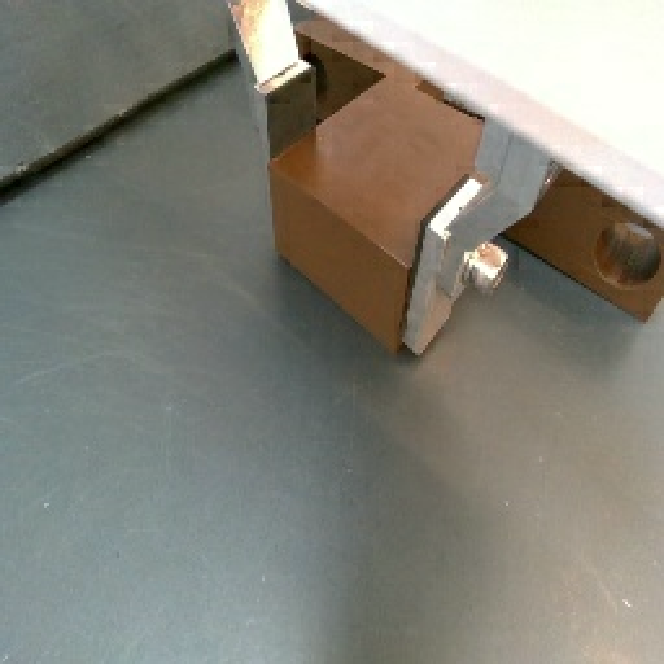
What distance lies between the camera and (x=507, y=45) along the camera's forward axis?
2.50 inches

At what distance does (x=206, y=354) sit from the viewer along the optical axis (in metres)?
0.137

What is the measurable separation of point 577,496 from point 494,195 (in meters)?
0.066

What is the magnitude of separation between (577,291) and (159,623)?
0.539 ft

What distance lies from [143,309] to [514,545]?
0.434ft

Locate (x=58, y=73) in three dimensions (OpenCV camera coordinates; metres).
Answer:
(-0.130, -0.095, 0.196)

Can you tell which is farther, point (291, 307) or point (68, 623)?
point (291, 307)

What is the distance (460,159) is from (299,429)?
0.098 metres

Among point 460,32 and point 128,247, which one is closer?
point 460,32

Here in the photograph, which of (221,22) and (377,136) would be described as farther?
(221,22)

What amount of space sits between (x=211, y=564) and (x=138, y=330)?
0.071m

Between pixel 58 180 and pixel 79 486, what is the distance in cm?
13.3

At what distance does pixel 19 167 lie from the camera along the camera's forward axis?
0.184m

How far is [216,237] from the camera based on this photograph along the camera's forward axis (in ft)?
0.558

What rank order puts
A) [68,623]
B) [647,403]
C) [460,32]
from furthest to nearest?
[647,403] > [68,623] > [460,32]

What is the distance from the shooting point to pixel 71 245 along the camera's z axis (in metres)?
0.168

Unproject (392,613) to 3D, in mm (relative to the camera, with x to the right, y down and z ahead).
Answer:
(16, 50, 96)

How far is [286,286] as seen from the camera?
154 mm

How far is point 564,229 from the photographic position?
16.3 cm

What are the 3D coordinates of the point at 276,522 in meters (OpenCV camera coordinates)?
(-0.013, 0.037, 0.107)

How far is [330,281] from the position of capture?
5.82 inches

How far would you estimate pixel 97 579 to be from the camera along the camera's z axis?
10.0 centimetres

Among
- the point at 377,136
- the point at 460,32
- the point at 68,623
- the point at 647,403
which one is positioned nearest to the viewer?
the point at 460,32
